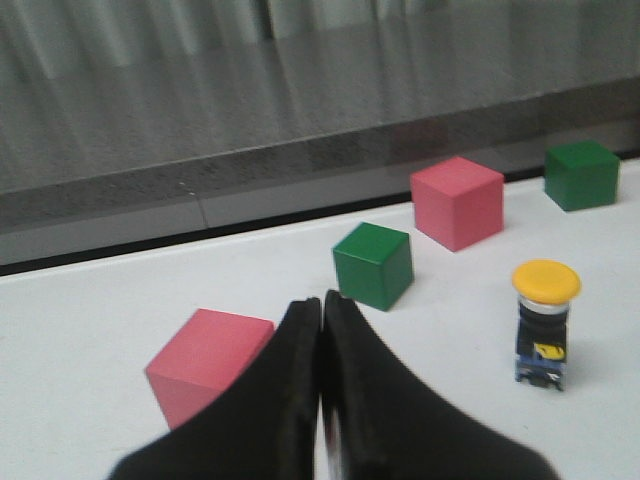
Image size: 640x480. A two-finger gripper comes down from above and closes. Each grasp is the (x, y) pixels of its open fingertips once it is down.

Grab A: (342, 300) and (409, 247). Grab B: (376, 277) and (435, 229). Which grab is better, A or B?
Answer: A

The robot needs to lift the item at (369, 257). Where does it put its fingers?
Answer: [[368, 307], [421, 253]]

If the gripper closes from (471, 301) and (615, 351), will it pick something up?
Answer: Yes

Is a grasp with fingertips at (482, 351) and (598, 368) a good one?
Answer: No

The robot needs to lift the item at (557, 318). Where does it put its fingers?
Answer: [[491, 308], [597, 325]]

